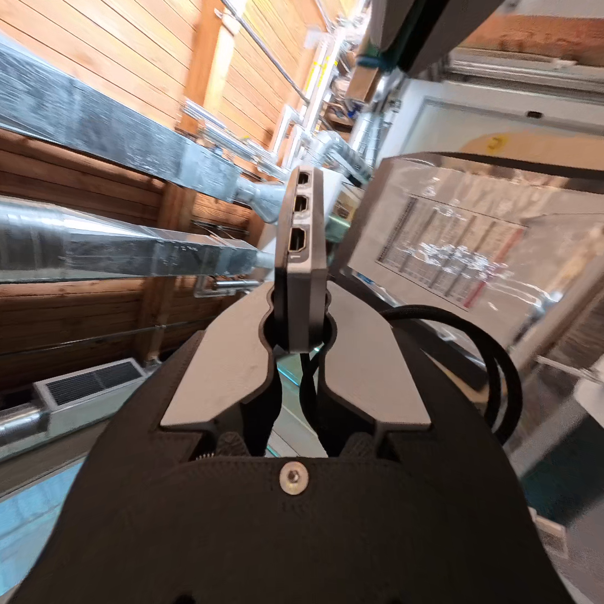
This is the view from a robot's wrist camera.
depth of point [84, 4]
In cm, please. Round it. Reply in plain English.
In this image, the depth of point [84, 4] is roughly 152 cm.

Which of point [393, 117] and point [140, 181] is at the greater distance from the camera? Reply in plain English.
Comparing how far point [393, 117] and point [140, 181] are from the camera, the farther is point [393, 117].

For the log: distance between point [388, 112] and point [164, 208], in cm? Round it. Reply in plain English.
The real-world distance between point [388, 112] and point [164, 208] is approximately 336 cm.

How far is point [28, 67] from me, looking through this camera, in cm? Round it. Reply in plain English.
Along the camera's viewing axis, point [28, 67] is 110 cm out.

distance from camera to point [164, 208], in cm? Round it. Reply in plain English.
The depth at point [164, 208] is 241 cm.

